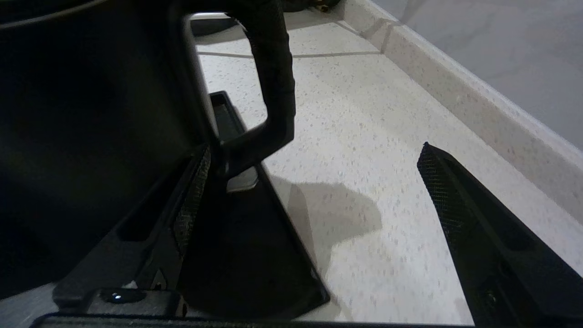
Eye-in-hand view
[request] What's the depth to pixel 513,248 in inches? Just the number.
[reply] 2.9
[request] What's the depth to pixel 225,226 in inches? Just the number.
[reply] 9.2
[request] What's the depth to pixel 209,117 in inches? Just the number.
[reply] 6.7
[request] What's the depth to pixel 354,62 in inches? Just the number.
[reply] 16.4
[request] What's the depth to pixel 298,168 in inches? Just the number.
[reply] 11.5
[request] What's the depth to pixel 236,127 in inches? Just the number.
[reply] 11.9
